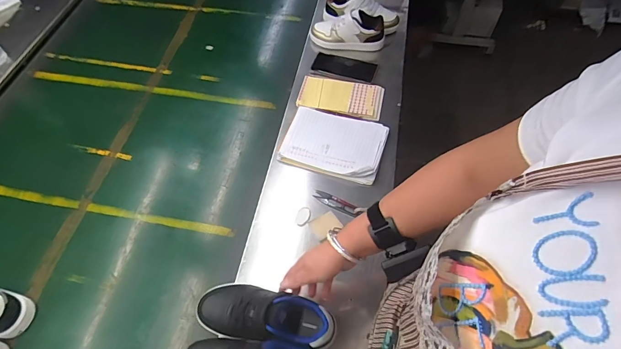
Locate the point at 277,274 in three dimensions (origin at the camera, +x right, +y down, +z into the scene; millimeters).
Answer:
(-60, 180, 648)

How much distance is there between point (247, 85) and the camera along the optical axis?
97.7 centimetres

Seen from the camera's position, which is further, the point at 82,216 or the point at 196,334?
the point at 82,216

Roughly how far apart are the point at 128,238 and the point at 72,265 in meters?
0.11

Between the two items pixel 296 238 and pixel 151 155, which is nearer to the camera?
pixel 296 238

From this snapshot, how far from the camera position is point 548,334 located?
0.20m

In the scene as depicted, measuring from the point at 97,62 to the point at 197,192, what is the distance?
55.0 cm

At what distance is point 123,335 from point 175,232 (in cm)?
19.8

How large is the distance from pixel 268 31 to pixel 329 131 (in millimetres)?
455

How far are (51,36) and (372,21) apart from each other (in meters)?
0.94

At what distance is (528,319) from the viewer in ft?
0.69

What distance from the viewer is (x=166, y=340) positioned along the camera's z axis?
636mm

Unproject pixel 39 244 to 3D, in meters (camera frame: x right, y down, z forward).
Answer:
(-0.663, 0.171, 0.881)

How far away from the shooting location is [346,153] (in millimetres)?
762

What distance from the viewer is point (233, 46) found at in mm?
1020

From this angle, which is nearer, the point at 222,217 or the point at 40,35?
the point at 222,217

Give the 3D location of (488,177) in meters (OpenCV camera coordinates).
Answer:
(0.189, 0.004, 0.383)

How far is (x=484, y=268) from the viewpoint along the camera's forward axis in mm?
240

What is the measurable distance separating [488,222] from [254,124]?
27.47 inches

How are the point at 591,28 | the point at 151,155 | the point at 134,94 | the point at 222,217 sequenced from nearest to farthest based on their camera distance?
the point at 222,217 → the point at 151,155 → the point at 134,94 → the point at 591,28

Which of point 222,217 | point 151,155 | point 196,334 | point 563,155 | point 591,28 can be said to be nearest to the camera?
point 563,155

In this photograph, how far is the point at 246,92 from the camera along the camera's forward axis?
974 millimetres

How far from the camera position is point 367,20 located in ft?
2.96
